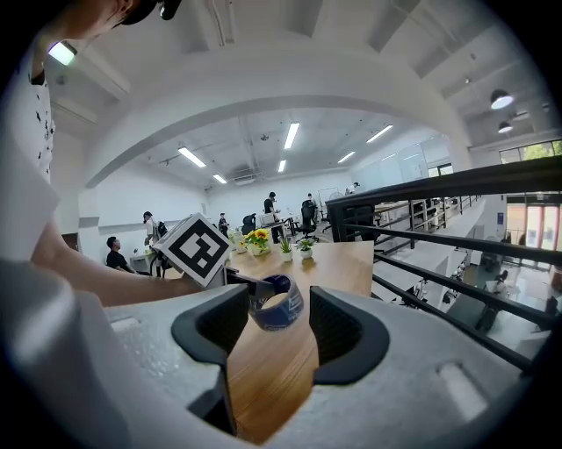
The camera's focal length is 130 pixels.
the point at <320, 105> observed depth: 1.263 m
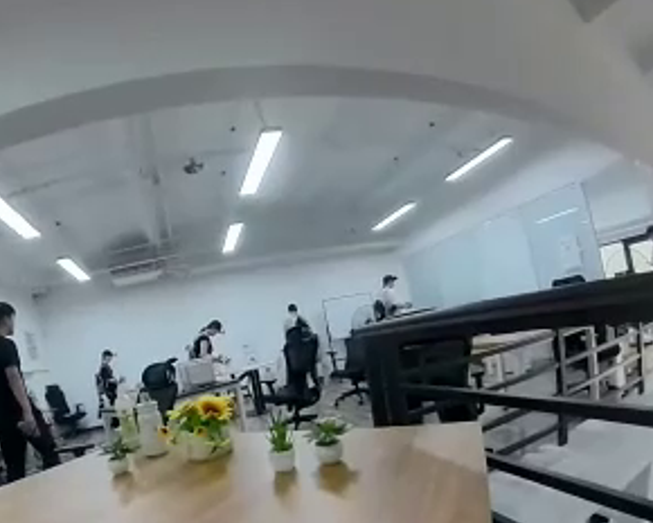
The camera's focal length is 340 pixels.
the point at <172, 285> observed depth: 5.111 m
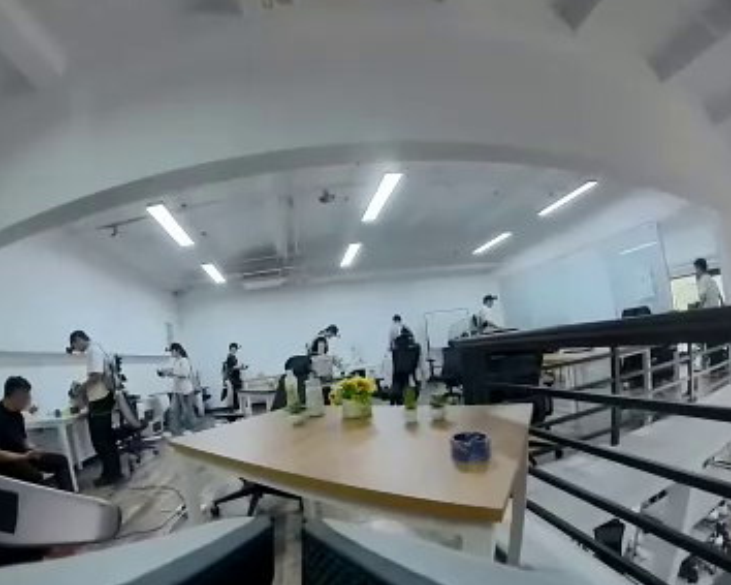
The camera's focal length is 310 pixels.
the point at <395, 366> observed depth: 3.741 m
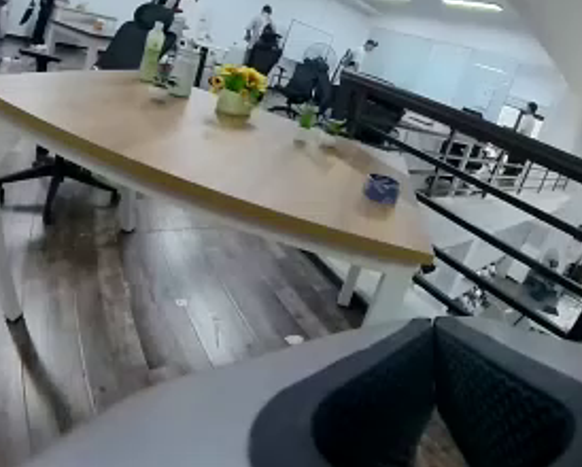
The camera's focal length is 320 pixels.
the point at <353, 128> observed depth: 1.626 m
